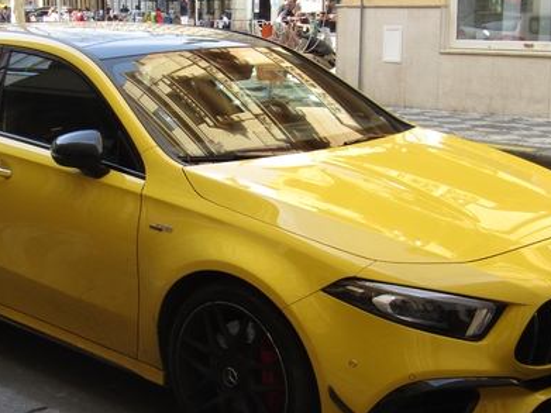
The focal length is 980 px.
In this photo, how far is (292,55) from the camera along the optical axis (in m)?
5.11

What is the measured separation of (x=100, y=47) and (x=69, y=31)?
1.50 ft

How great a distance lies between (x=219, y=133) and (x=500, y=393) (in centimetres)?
160

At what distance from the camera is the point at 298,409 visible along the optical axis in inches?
130

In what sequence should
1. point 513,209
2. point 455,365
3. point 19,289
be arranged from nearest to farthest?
point 455,365 → point 513,209 → point 19,289

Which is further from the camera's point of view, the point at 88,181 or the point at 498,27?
the point at 498,27

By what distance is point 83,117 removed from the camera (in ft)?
13.9

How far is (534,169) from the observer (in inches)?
173

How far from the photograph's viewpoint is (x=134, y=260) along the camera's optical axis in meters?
3.81

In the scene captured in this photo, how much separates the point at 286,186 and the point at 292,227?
0.98 feet

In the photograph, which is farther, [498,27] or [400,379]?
[498,27]

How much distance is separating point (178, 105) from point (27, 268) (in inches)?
39.6

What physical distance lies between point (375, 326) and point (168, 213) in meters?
1.00

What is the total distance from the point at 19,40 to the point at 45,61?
30 cm

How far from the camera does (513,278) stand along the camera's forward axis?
3.12 m

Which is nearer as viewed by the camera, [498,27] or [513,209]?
[513,209]

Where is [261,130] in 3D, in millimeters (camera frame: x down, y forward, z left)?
(-322, 4171, 60)

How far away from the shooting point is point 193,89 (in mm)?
4248

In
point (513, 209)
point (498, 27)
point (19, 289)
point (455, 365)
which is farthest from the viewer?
point (498, 27)

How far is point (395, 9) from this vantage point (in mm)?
15584

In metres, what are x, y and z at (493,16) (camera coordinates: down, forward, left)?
(-2.85, 14.97, -3.27)

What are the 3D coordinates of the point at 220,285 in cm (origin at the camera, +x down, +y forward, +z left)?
(28, 349, 20)

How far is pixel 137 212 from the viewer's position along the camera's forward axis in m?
3.82
